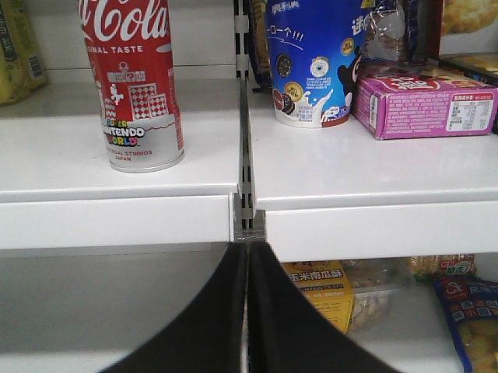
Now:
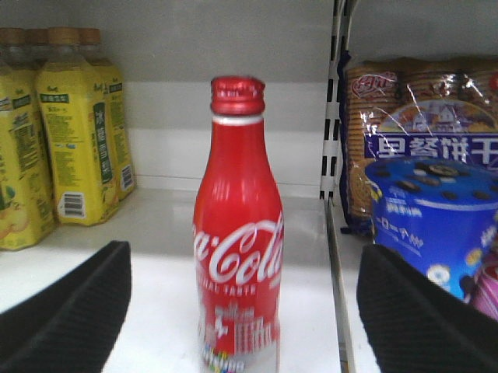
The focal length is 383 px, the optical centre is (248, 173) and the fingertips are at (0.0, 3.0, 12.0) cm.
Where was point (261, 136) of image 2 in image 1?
out of view
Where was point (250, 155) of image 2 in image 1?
out of view
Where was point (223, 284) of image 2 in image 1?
[110, 45]
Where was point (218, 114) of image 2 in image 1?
out of view
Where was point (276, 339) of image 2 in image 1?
[174, 114]
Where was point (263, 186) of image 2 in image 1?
out of view
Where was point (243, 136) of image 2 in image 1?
out of view
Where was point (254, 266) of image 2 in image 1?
[136, 21]
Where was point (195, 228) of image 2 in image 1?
out of view
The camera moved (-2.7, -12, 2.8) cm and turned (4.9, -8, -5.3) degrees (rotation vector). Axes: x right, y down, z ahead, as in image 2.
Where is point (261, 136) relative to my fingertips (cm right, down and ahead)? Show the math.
Match in image 1: out of view, so can't triangulate
Depth ≈ 20.1 cm
Right of the camera = (x - centre x) × depth / focal length = (261 - 248) × 20.1 / 383 = 0.7 cm
Down from the camera = (y - centre y) × depth / focal length = (136 - 173) × 20.1 / 383 = -1.9 cm
From the fingertips = (right, down, depth) - fingertips = (0.7, -1.9, 20.1) - (0.0, 3.0, 12.0) = (0.7, -4.9, 8.1) cm
If I closed now, would that point be between the fingertips? no
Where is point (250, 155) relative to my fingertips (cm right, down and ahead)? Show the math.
Match in image 1: out of view, so can't triangulate
Depth ≈ 19.8 cm
Right of the camera = (x - centre x) × depth / focal length = (250 - 248) × 19.8 / 383 = 0.1 cm
Down from the camera = (y - centre y) × depth / focal length = (155 - 173) × 19.8 / 383 = -0.9 cm
From the fingertips = (right, down, depth) - fingertips = (0.1, -0.9, 19.8) - (0.0, 3.0, 12.0) = (0.1, -3.9, 7.8) cm
If I closed now, would that point be between the fingertips? no
